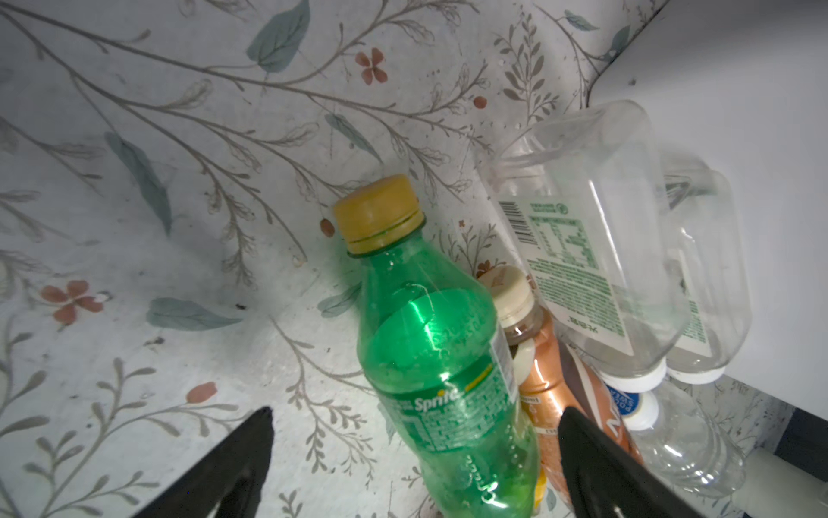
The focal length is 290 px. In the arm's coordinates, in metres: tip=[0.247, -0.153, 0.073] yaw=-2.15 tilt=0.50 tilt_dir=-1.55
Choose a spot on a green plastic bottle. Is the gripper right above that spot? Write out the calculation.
Green plastic bottle: at (432, 351)
Where the gripper would land: (397, 404)
Gap right in the image ≈ 0.011 m
Gap up in the image ≈ 0.019 m
Image right, in the arm's axes = (cos(yaw), sin(yaw)) = (cos(-2.15), sin(-2.15)) = (-0.547, -0.837)
Image up, in the arm's axes = (-sin(yaw), cos(yaw)) = (0.837, -0.547)
Move = gap right · image right + gap up · image up = 0.011 · (-0.547, -0.837) + 0.019 · (0.837, -0.547) = (0.010, -0.020) m
New position = tip + move = (0.247, -0.153) + (0.010, -0.020) = (0.257, -0.173) m
Length of the move = √(0.010² + (-0.020)²) = 0.022 m
Lined up (within 0.02 m)? 0.022 ≥ 0.02, so no
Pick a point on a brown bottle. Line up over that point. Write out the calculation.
Brown bottle: at (559, 382)
Where the gripper would land: (397, 404)
Gap right in the image ≈ 0.092 m
Gap up in the image ≈ -0.020 m (measured parallel to the ground, though from here the point appears above the landing spot)
Image right, in the arm's axes = (cos(yaw), sin(yaw)) = (cos(-2.15), sin(-2.15)) = (-0.547, -0.837)
Image up, in the arm's axes = (-sin(yaw), cos(yaw)) = (0.837, -0.547)
Move = gap right · image right + gap up · image up = 0.092 · (-0.547, -0.837) + (-0.020) · (0.837, -0.547) = (-0.067, -0.066) m
New position = tip + move = (0.247, -0.153) + (-0.067, -0.066) = (0.180, -0.219) m
Length of the move = √((-0.067)² + (-0.066)²) = 0.094 m
Lined up already (within 0.02 m)? 0.094 ≥ 0.02, so no
